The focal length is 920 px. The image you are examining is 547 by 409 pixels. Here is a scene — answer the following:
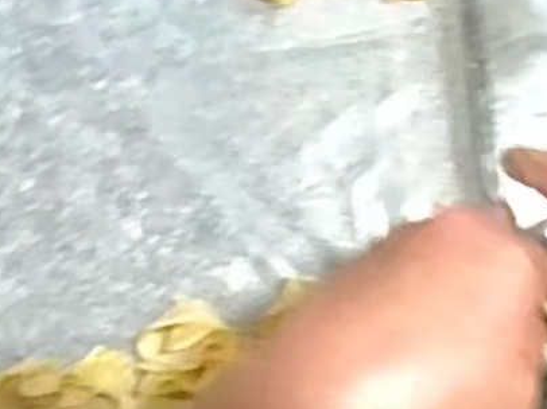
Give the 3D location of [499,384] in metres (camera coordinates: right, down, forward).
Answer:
(0.065, 0.052, 0.259)

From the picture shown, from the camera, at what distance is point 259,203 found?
528mm

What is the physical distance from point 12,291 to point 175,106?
0.141m

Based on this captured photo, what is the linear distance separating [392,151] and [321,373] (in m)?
0.285

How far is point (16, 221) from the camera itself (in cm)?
54.8

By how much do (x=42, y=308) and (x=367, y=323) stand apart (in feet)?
1.048

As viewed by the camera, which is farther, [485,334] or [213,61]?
[213,61]

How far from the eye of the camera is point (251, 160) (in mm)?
534

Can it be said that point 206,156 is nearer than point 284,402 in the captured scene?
No

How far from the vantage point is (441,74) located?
0.521 metres

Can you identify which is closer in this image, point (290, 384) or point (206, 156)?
point (290, 384)

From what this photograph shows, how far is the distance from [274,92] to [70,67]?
0.397ft

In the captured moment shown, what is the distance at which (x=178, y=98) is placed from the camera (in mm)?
548

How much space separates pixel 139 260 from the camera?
53.4 cm

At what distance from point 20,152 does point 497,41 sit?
284 mm

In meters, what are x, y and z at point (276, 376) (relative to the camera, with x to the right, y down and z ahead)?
(0.001, 0.048, 0.256)

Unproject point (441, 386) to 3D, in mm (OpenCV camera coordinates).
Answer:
(47, 51, 252)

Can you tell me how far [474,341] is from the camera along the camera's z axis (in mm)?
256

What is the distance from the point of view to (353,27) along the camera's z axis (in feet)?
1.767

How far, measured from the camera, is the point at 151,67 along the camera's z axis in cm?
55.3

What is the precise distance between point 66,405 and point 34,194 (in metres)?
0.131
